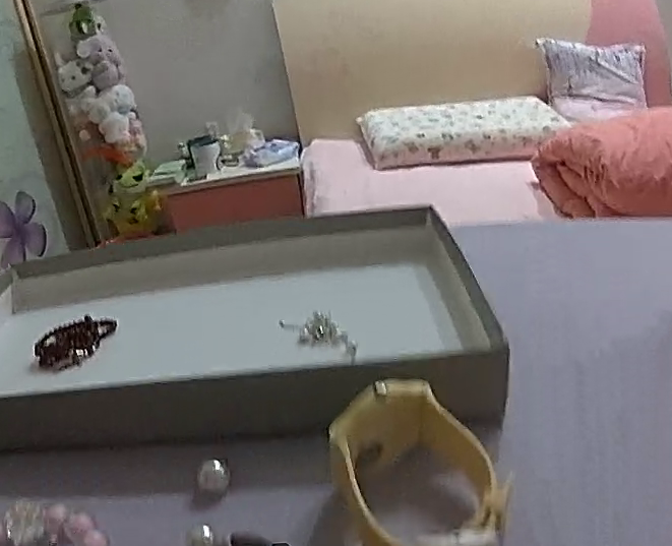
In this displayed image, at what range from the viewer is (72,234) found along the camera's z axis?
2.24 metres

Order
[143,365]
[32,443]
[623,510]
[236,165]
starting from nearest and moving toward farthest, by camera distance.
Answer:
[623,510] < [32,443] < [143,365] < [236,165]

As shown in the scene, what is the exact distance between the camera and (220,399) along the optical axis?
0.26 m

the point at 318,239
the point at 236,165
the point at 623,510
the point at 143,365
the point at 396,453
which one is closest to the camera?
the point at 623,510

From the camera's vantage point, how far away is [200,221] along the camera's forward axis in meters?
2.07

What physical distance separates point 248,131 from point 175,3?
55.9 cm

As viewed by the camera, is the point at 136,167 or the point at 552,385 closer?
the point at 552,385

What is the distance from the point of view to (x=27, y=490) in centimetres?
24.3

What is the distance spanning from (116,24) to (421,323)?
2183mm

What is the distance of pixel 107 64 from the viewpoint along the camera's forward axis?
2002mm

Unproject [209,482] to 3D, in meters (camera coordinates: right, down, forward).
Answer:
(-0.048, 0.082, 0.233)

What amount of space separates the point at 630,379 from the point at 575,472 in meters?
0.08

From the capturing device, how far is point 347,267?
43.4cm

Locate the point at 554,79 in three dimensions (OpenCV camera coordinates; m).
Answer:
(0.804, -0.706, 2.089)

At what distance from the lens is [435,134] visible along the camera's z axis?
1.85 metres

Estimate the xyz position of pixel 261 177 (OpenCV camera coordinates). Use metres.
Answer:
(-0.229, -0.310, 2.016)

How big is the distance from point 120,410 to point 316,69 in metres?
2.07

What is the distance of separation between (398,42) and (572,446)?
209.8 cm

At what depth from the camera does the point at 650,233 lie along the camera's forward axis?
45.9 cm

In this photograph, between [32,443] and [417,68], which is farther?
[417,68]

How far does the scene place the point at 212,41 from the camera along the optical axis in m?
2.17

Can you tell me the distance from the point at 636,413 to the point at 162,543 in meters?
0.21

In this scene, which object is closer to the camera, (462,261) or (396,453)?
(396,453)
